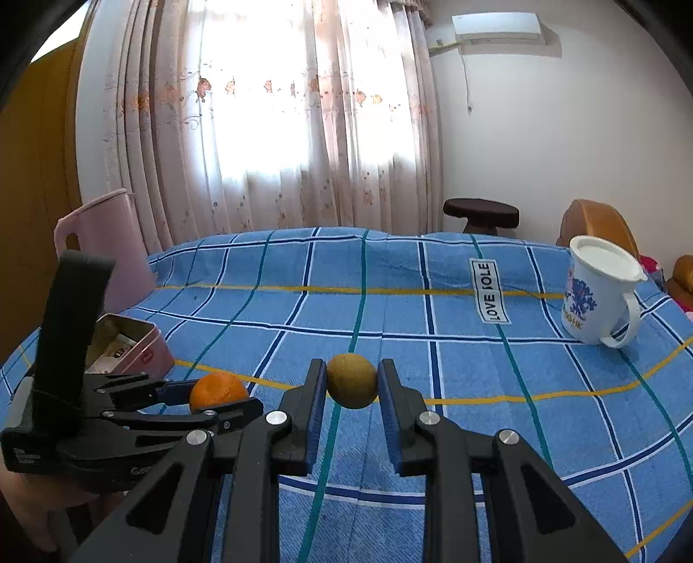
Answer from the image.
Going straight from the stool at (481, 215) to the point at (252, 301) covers one hundred eighty centimetres.
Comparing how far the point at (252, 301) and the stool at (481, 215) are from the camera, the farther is the stool at (481, 215).
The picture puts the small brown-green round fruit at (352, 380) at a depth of twelve centimetres.
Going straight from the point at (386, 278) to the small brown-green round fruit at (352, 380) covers twenty-three centimetres.
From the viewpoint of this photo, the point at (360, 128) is one hundred forty-one centimetres away.
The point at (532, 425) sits fourteen centimetres from the camera.
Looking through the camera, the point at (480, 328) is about twenty-six centimetres away.
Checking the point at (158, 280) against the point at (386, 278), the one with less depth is the point at (386, 278).
